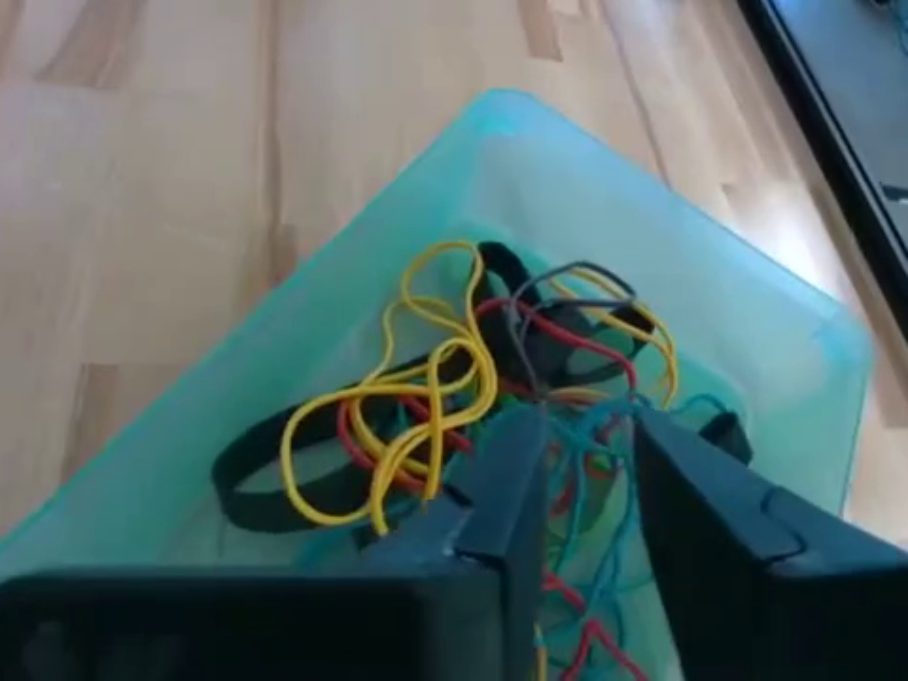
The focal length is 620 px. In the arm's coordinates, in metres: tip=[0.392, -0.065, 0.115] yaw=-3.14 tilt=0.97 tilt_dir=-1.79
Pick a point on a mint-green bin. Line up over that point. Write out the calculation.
Mint-green bin: pixel (517, 180)
Going straight down, the gripper lands at: (462, 582)
Offset right in the image ≈ 0.004 m
Offset up in the image ≈ 0.154 m
Image right, in the arm's axes = (cos(yaw), sin(yaw)) = (cos(-3.14), sin(-3.14)) = (-1.000, -0.002)
Image up, in the arm's axes = (-sin(yaw), cos(yaw)) = (0.002, -1.000)
Move = offset right · image right + offset up · image up = 0.004 · (-1.000, -0.002) + 0.154 · (0.002, -1.000) = (-0.004, -0.154) m
New position = tip + move = (0.392, -0.065) + (-0.004, -0.154) = (0.388, -0.219) m
Distance to move = √((-0.004)² + (-0.154)²) = 0.154 m
Already lined up (within 0.02 m)? 0.154 ≥ 0.02, so no
